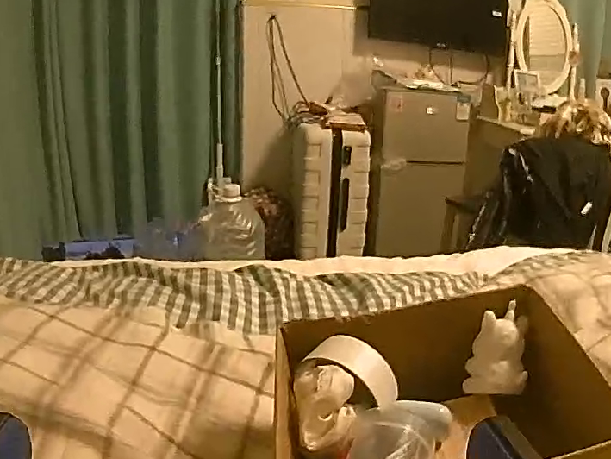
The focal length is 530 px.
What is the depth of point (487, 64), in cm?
228.1
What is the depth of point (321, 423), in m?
0.339
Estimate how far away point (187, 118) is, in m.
2.362
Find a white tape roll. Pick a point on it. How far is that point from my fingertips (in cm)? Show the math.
Where the fingertips would meet: pixel (247, 405), depth ≈ 13.1 cm
White tape roll: pixel (346, 352), depth ≈ 36.6 cm
Ahead = object depth - fingertip depth = 36.6 - 13.1 = 23.5 cm
Right of the fingertips ≈ 7.0 cm
Down from the fingertips ≈ 2.5 cm
Total distance = √(ahead² + right² + down²) = √(23.5² + 7.0² + 2.5²) = 24.6 cm
